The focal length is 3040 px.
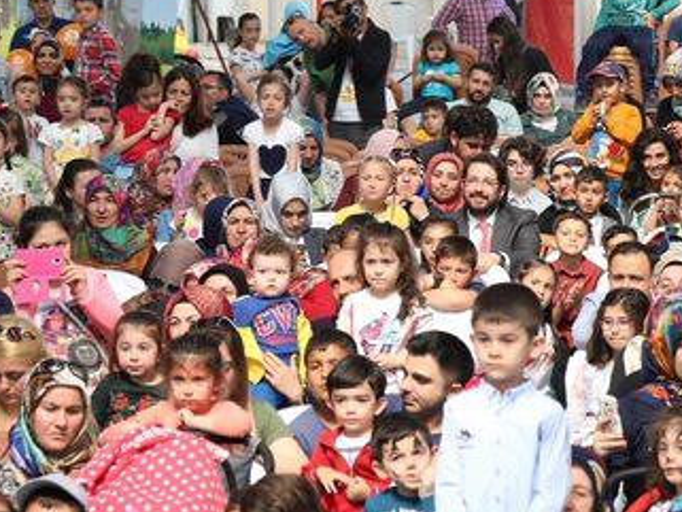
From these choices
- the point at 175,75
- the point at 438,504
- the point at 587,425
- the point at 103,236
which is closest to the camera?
the point at 438,504

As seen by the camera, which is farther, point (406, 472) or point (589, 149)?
point (589, 149)

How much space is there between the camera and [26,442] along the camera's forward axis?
9.70 metres

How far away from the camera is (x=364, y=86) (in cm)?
1900

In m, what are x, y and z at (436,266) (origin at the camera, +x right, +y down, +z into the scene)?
(0.40, 0.04, 12.69)

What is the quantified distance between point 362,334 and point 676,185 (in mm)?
3266

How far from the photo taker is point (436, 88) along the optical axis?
62.4ft

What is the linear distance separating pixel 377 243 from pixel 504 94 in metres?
6.68

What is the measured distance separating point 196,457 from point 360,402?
4.47 feet

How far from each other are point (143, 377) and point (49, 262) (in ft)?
7.15

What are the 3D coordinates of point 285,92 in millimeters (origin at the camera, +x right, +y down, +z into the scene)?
(-305, -904, 16810)

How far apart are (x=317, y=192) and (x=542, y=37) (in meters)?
6.48

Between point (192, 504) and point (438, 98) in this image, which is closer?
point (192, 504)

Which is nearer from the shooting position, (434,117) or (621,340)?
(621,340)

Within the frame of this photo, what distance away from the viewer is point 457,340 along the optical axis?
34.2 feet

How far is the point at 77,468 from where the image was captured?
9689 mm

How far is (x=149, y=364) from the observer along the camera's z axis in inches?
421

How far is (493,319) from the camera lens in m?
8.66

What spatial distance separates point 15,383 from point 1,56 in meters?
8.81

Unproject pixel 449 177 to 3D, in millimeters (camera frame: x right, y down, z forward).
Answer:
(522, -379, 14648)

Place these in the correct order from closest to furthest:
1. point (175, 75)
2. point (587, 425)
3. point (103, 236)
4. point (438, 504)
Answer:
point (438, 504), point (587, 425), point (103, 236), point (175, 75)

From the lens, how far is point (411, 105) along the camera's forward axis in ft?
61.4

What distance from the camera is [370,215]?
1444cm
